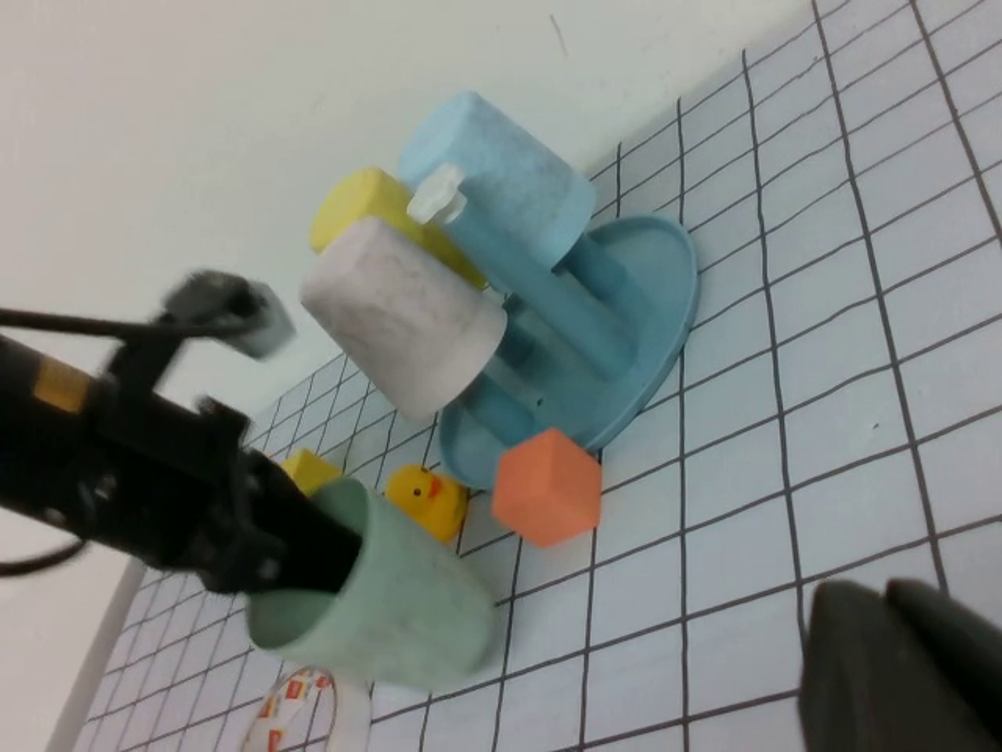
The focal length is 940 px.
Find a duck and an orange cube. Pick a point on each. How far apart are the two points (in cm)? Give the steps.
Duck: at (429, 497), depth ≈ 48.8 cm
Orange cube: at (548, 489), depth ≈ 40.4 cm
Difference across the image ≈ 5.8 cm
Depth difference = 48.8 − 40.4 = 8.4 cm
Straight-line distance = √(difference across the image² + depth difference²) = √(5.8² + 8.4²) = 10.2 cm
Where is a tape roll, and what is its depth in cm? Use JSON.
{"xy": [287, 712], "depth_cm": 50.9}
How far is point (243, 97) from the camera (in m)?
0.640
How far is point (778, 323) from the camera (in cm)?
41.1
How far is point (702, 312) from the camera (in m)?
0.453
